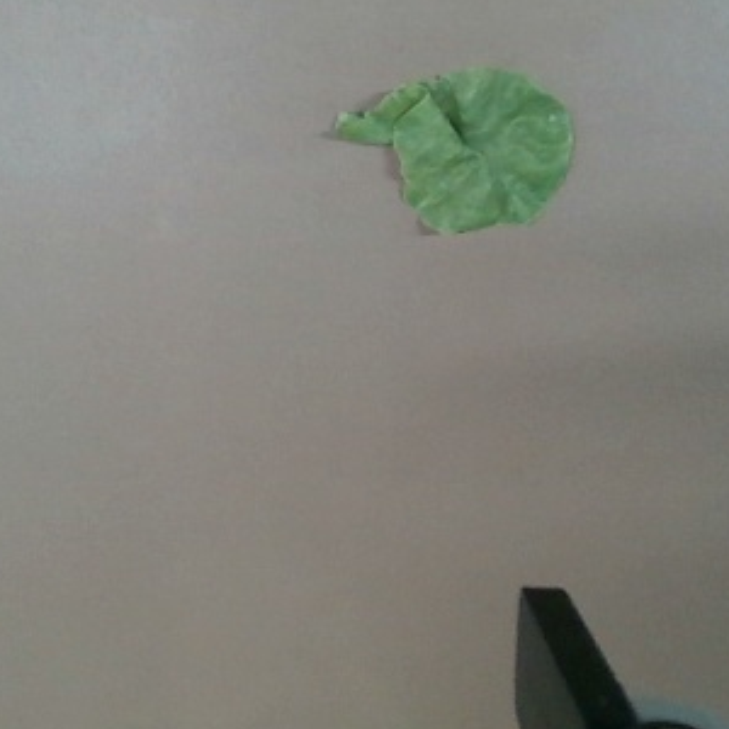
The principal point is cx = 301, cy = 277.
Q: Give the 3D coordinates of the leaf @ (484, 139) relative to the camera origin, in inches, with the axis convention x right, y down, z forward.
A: (4.7, -3.5, 24.0)
